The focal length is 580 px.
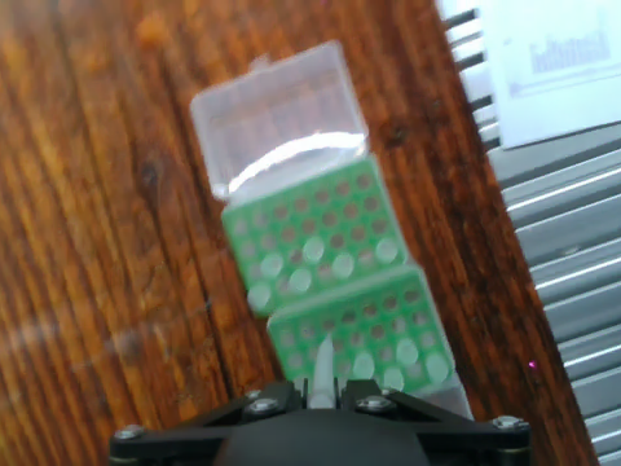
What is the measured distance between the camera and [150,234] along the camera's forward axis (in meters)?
0.59

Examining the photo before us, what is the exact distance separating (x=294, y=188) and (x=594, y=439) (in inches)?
15.21

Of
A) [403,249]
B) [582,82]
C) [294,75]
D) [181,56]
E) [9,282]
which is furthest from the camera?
[9,282]

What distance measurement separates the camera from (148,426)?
60.6 centimetres

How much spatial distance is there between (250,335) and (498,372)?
0.804ft

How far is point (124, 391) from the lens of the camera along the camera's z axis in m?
0.61

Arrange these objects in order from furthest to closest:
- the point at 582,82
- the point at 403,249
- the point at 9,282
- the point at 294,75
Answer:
the point at 9,282 → the point at 582,82 → the point at 294,75 → the point at 403,249

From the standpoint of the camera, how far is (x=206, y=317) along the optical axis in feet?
1.94

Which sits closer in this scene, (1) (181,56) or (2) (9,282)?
(1) (181,56)

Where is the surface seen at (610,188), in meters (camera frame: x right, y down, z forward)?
(0.278, -0.041, 0.536)

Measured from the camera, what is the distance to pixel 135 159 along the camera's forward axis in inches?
23.12

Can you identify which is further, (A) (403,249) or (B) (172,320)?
(B) (172,320)

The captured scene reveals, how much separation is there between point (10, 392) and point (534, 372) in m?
0.53

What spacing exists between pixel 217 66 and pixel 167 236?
0.17 m

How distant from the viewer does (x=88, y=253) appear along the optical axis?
1.970 ft

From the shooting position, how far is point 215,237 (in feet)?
1.92

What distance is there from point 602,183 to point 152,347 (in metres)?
0.47

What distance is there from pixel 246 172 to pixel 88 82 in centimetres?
18.9

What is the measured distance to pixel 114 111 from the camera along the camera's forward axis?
1.922ft

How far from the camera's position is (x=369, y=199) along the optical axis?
1.405 ft

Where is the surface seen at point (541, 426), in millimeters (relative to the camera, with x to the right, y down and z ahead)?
(223, 186, 561)

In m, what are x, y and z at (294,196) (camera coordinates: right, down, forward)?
(-0.012, -0.027, 0.435)

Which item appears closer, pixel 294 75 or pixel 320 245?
pixel 320 245
